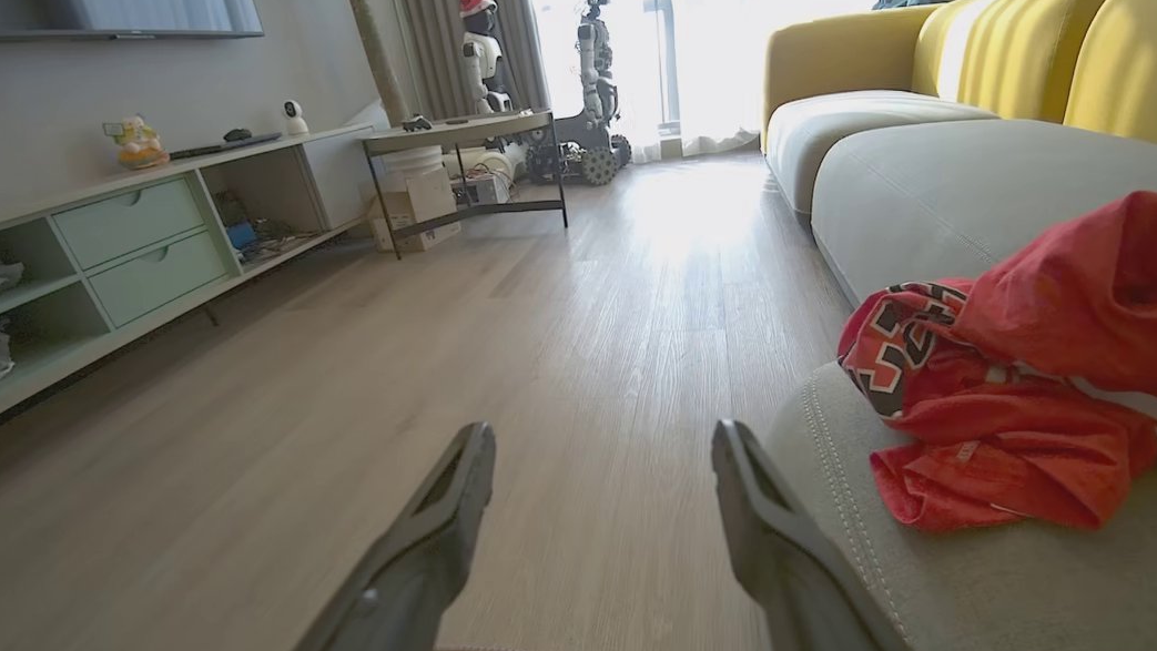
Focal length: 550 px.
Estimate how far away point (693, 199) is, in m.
2.671
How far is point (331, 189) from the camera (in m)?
2.201
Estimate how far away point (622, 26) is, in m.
3.693
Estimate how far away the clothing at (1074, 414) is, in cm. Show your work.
Real size ≈ 14.4 cm
Edges: (1073, 220), (1076, 525)
Size in pixels = √((1076 - 1073)² + (525 - 220)²) = 305 px
Depth = focal length · real size / size in pixels = 550 · 14.4 / 305 = 26.0 cm
